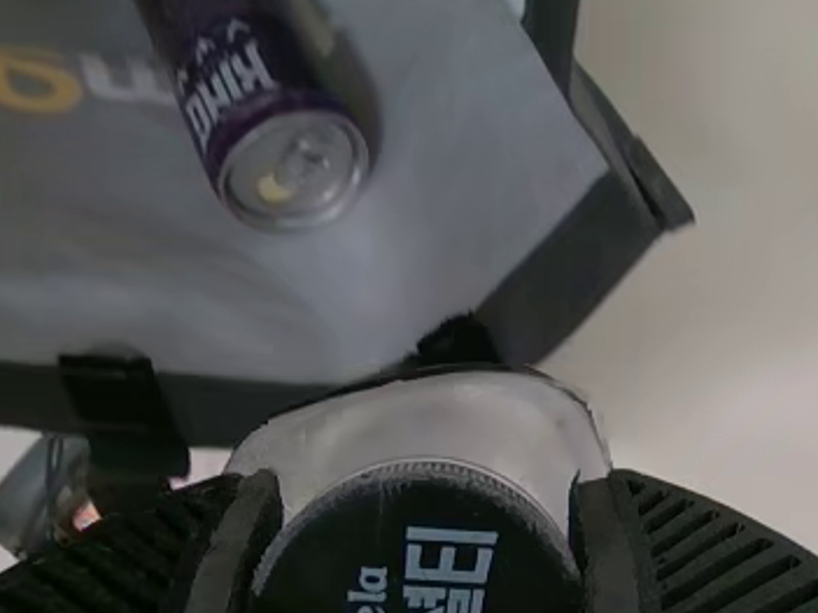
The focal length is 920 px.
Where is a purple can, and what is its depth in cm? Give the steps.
Location: (283, 148)
Opposite edges: (174, 81), (283, 19)
Span in pixels = √((283 − 174)² + (81 − 19)²) = 125 px
True span ≈ 4.4 cm
Distance from the camera = focal length × true span ÷ span in pixels = 920 × 4.4 ÷ 125 = 32.4 cm
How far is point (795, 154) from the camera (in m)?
0.398
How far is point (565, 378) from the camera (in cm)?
38.0
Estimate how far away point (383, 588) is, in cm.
9.8
